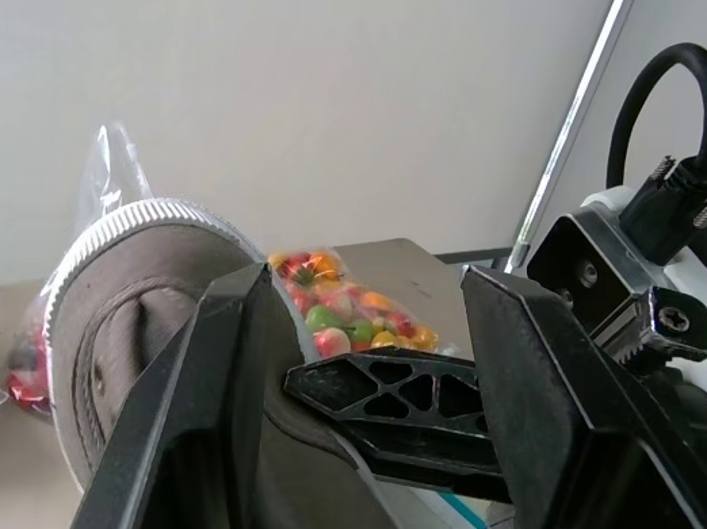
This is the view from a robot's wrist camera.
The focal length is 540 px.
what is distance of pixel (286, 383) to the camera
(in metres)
~0.121 metres
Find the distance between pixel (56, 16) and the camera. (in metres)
~0.472 metres
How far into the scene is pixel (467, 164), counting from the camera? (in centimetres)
~91.0 centimetres
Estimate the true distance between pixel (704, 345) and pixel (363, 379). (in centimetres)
~7.3 centimetres
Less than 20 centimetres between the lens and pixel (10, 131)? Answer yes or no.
no
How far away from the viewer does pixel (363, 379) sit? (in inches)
~4.8 inches
